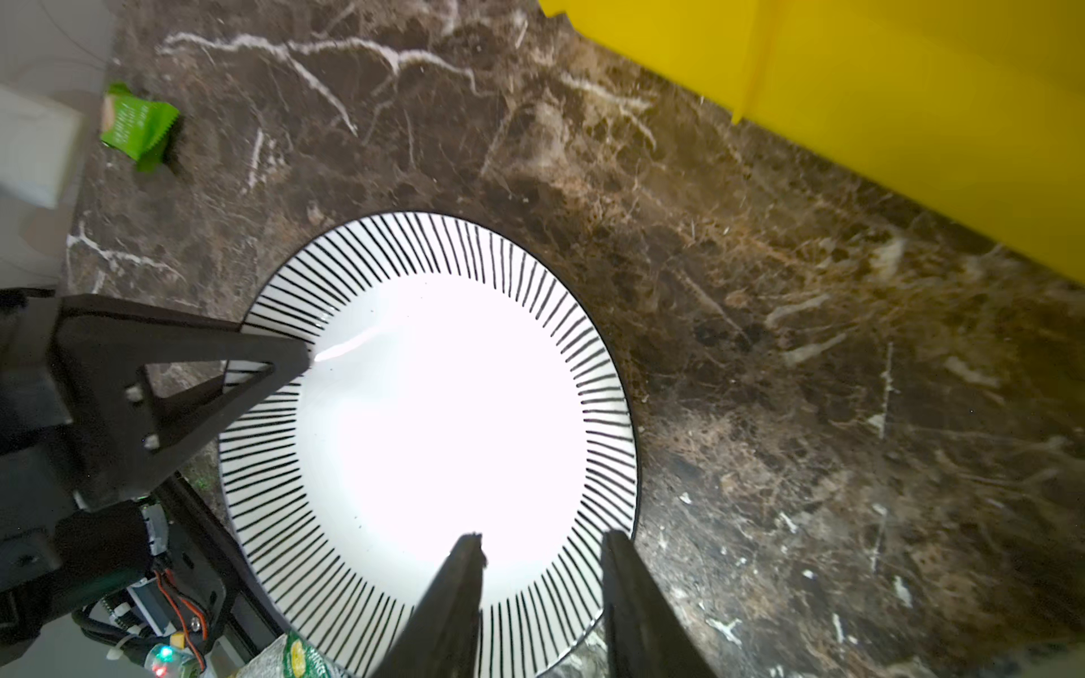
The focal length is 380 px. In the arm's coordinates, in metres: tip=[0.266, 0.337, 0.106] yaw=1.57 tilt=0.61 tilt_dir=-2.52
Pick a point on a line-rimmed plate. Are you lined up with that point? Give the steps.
Line-rimmed plate: pixel (450, 425)
Going straight down, the gripper lands at: (603, 463)
Offset right in the picture ≈ -0.080 m
Offset up in the picture ≈ 0.009 m
Picture right, in the arm's axes = (cos(yaw), sin(yaw)) = (cos(1.57), sin(1.57)) = (0.001, 1.000)
Picture up, in the arm's axes = (-sin(yaw), cos(yaw)) = (-1.000, 0.001)
Move = offset right × picture right + offset up × picture up = -0.080 × (0.001, 1.000) + 0.009 × (-1.000, 0.001) = (-0.009, -0.080) m
Target = tip + move = (0.266, 0.337) + (-0.009, -0.080) = (0.257, 0.257) m
Distance to move = √((-0.009)² + (-0.080)²) = 0.081 m
Lined up (within 0.02 m)? 0.081 ≥ 0.02, so no
